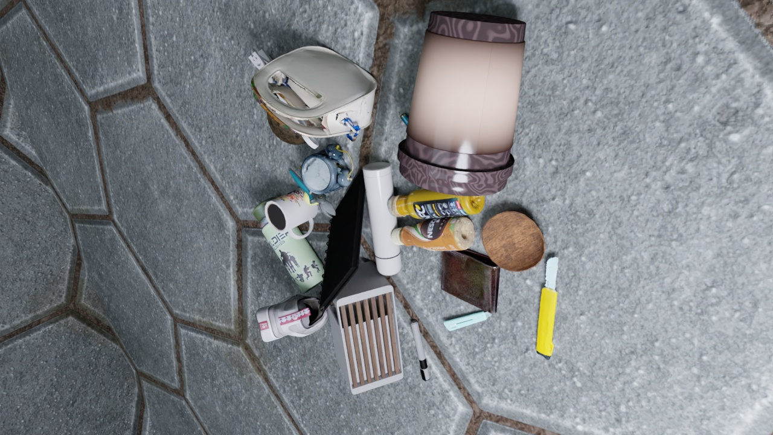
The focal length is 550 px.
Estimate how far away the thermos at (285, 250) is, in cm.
128.8
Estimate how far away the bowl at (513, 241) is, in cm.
89.6
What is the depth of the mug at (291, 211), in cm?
122.0
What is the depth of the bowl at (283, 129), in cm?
113.9
